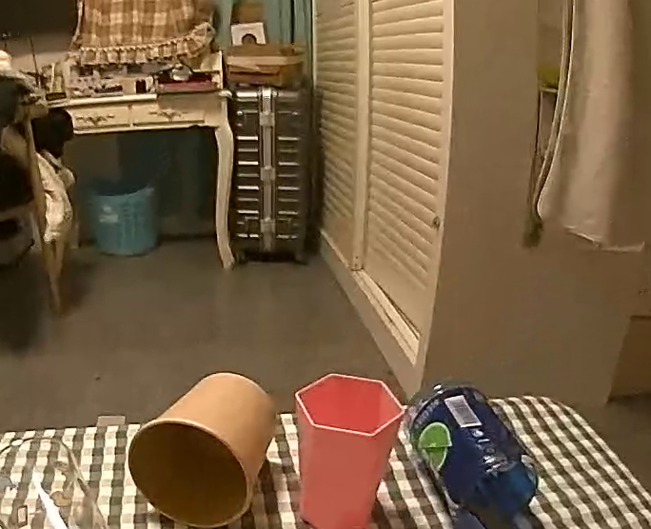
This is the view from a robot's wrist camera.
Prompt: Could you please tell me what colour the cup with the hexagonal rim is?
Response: The cup with the hexagonal rim is pink.

Prompt: Quick sanity check: the surface at 115,380 more than 1 metre out from the camera? Reply YES or NO.
Response: YES

Prompt: Is the surface at 478,9 farther from the camera than the surface at 8,301, or is it the other way around?
Response: The surface at 8,301

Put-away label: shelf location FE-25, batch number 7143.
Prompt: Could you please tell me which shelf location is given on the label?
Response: The shelf location on the label is FE-25.

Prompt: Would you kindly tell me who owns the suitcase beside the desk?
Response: Sorry, I can't tell from the photo.

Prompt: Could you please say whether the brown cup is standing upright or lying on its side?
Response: The brown cup is lying on its side.

Prompt: i need the depth for the pink cup at 342,451
(in meters) No need to be exact.
Response: ~0.3 metres

